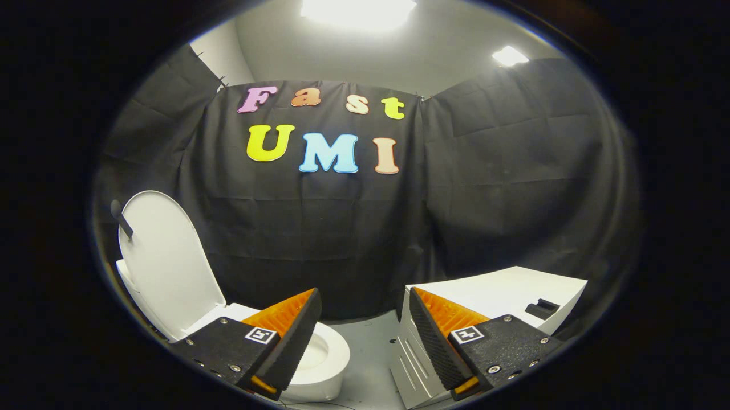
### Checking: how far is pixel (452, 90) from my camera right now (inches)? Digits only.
40.1

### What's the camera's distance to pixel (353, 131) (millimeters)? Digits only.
1127

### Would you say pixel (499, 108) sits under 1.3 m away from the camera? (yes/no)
yes

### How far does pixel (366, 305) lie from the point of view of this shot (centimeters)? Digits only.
110.0

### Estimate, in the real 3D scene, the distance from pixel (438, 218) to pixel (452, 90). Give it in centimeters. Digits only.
112.4

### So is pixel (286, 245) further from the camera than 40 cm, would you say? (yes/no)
yes

